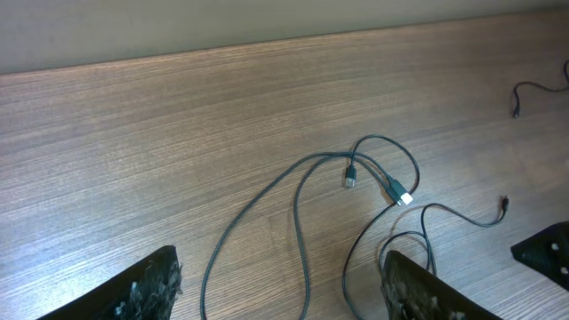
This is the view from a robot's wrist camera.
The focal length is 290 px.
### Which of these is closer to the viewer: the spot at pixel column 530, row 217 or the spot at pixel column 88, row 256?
the spot at pixel column 88, row 256

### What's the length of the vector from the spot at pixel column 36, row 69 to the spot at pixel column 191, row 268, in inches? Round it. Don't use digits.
fourteen inches

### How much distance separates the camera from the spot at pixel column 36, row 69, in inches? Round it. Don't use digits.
sixteen inches

